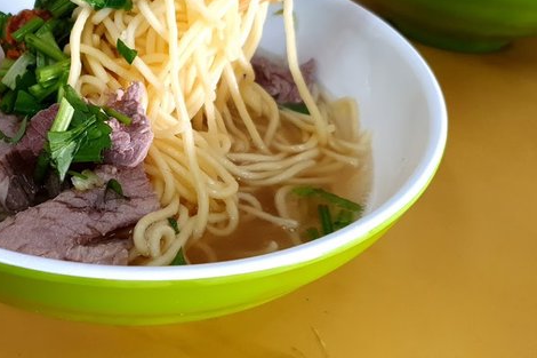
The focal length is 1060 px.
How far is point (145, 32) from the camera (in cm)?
40.4
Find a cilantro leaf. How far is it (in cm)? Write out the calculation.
Position in the image: (77, 133)
Opposite edges: (62, 179), (80, 96)
Size in pixels = sqrt((80 - 62)^2 + (179 - 96)^2) = 85 px
Actual size ≈ 2.9 cm
Distance from the camera = focal length * actual size / size in pixels = 1060 * 2.9 / 85 = 36.2 cm
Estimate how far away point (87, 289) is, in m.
0.30
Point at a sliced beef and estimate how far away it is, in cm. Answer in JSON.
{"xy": [80, 220], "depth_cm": 35.5}
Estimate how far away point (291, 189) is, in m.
0.41
